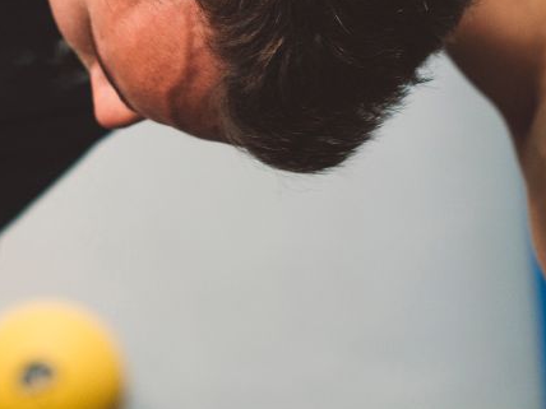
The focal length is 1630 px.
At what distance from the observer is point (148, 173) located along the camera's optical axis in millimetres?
3602

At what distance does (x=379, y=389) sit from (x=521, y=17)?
2.67 m

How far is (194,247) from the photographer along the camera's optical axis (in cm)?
366

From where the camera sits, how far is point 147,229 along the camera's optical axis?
3.60 m

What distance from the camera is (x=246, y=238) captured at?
147 inches

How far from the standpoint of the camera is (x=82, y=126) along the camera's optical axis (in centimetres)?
149

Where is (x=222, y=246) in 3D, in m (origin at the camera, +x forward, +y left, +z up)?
(3.70, 0.11, -0.09)

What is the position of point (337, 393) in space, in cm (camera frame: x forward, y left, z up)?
(384, -15, -43)

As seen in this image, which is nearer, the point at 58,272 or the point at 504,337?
the point at 58,272

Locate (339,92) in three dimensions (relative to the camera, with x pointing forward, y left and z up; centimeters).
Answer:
(100, -4, 7)

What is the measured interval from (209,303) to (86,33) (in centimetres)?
260

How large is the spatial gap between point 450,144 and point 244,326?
28.6 inches

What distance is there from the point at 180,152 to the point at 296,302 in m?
0.46

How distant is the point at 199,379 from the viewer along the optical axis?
3.63 m

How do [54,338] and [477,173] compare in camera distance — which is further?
[477,173]

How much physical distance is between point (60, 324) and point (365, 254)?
36.9 inches

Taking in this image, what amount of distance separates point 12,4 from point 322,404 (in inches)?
104

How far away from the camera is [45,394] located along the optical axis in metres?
3.19

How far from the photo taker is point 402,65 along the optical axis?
101cm

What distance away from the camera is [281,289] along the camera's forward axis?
12.4 feet
